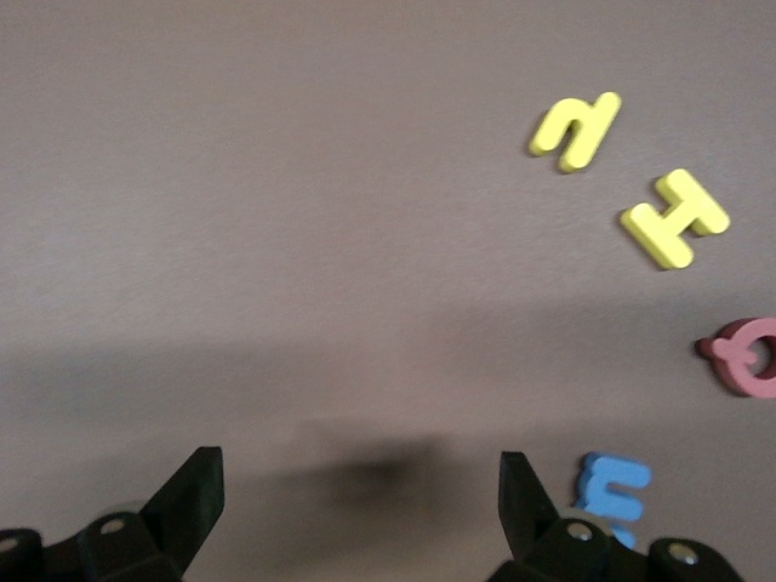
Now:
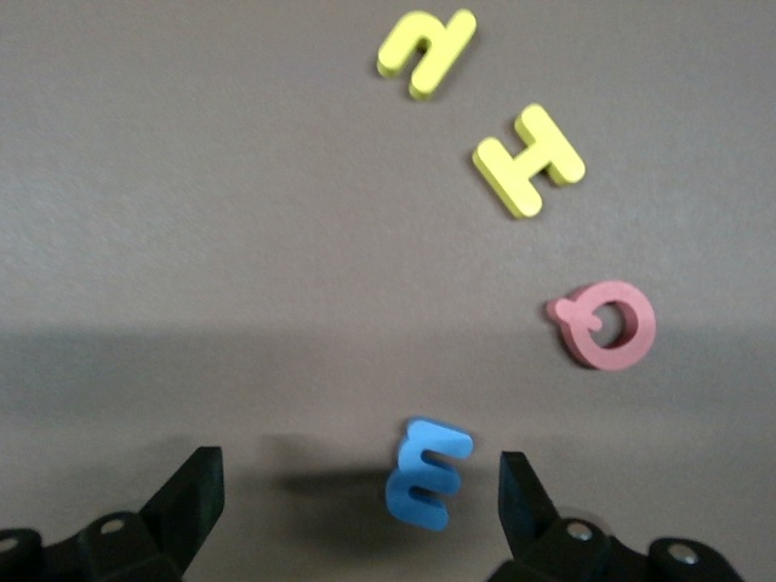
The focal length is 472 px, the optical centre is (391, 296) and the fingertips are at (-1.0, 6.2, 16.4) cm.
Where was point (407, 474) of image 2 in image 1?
[595, 504]
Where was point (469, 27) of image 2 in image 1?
[614, 106]
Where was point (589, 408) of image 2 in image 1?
[747, 432]
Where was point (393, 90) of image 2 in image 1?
[544, 165]
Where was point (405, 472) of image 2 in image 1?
[593, 503]
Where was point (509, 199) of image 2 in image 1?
[661, 254]
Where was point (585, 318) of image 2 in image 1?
[740, 353]
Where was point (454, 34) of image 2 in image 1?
[601, 114]
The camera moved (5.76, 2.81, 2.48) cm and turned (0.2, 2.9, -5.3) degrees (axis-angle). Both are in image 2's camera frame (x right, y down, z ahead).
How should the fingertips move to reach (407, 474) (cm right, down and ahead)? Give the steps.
Match in image 1: (595, 504)
Lens distortion: small
With the camera's turn undone = (595, 504) rotated by (-0.2, -2.9, 5.3) degrees = (548, 519)
Disparity in x = 548 - 407 = 141 px
Pixels from centre = 548 - 391 = 157 px
Depth = (focal length × move right - pixels from centre × move ahead) / disparity = (472 × 5.76 - 157 × 2.48) / 141 = (2718.72 - 389.36) / 141 = 2329.36 / 141 = 16.5 cm
Right of the camera = (x - centre x) × depth / focal length = (407 - 391) × 16.5 / 472 = 0.6 cm
Down from the camera = (y - centre y) × depth / focal length = (474 - 296) × 16.5 / 472 = 6.2 cm
From the fingertips = (right, down, depth) - fingertips = (0.6, 6.2, 16.5) - (-1.0, 6.2, 16.4) = (1.6, 0.0, 0.1) cm
Would closing now pinch that exact spot? yes
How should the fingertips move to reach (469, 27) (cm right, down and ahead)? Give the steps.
Match in image 1: (614, 106)
Lens distortion: small
With the camera's turn undone = (614, 106) rotated by (-0.2, -2.9, 5.3) degrees = (601, 132)
Disparity in x = 601 - 469 = 132 px
Pixels from centre = 601 - 391 = 210 px
Depth = (focal length × move right - pixels from centre × move ahead) / disparity = (472 × 5.76 - 210 × 2.48) / 132 = (2718.72 - 520.8) / 132 = 2197.92 / 132 = 16.7 cm
Right of the camera = (x - centre x) × depth / focal length = (469 - 391) × 16.7 / 472 = 2.8 cm
Down from the camera = (y - centre y) × depth / focal length = (27 - 296) × 16.7 / 472 = -9.5 cm
From the fingertips = (right, down, depth) - fingertips = (2.8, -9.5, 16.7) - (-1.0, 6.2, 16.4) = (3.8, -15.7, 0.3) cm
Would closing now pinch that exact spot? no
